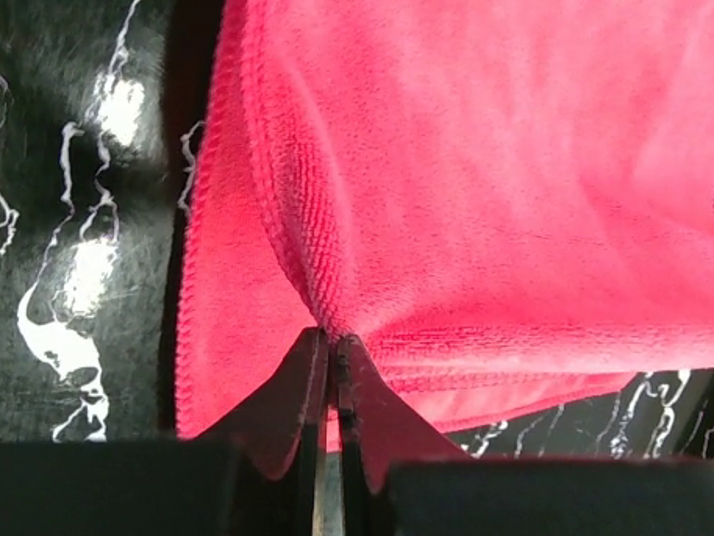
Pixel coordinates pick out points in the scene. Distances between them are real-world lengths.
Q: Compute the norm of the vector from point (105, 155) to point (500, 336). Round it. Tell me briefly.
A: The distance is about 13cm.
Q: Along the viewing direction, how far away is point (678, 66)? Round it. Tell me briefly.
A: The camera is 28cm from point (678, 66).
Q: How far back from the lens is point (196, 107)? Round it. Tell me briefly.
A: Estimated at 18cm.
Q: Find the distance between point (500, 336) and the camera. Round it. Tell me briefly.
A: Estimated at 18cm.
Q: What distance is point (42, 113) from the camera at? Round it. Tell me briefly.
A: Looks like 16cm.
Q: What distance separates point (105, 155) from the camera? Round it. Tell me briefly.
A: The depth is 17cm.
